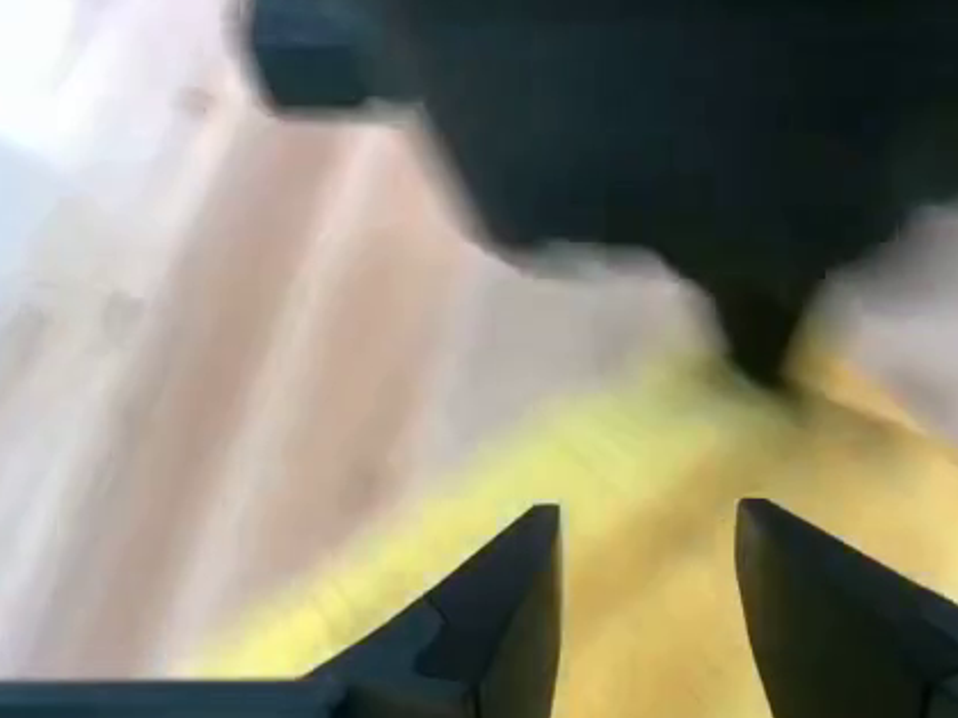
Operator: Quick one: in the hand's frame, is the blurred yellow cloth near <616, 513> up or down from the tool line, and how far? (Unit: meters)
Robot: Move the gripper 0.028 m down.
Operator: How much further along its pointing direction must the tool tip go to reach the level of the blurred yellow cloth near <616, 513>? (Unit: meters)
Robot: Something like 0.059 m.
